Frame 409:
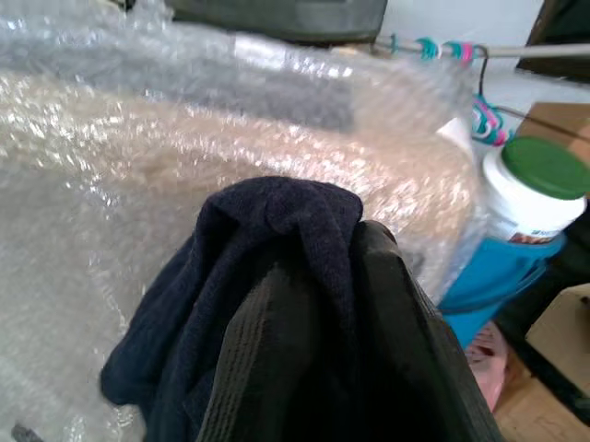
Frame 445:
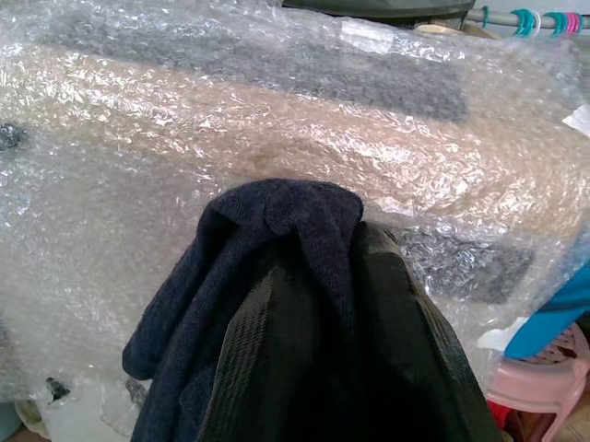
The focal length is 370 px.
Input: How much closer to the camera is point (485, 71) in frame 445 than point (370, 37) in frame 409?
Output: 0.296 m
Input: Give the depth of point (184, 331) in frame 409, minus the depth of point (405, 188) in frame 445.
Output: -0.130 m
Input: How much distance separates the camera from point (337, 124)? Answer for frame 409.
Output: 0.239 m
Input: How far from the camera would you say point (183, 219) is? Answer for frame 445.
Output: 0.253 m
